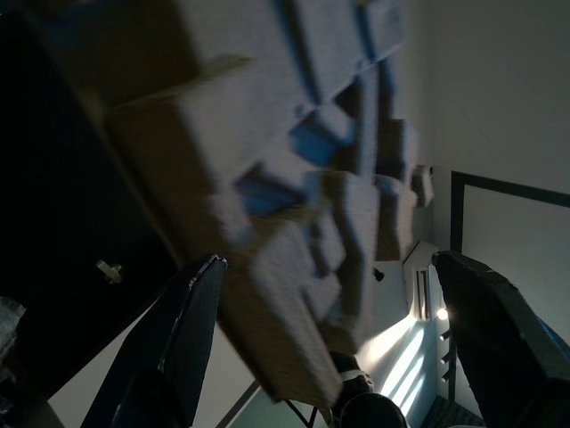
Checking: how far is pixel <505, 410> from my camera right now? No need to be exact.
7 cm.
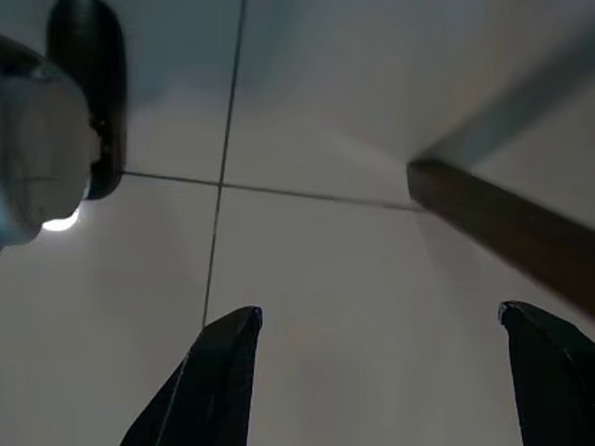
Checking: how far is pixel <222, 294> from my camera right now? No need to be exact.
66 cm.
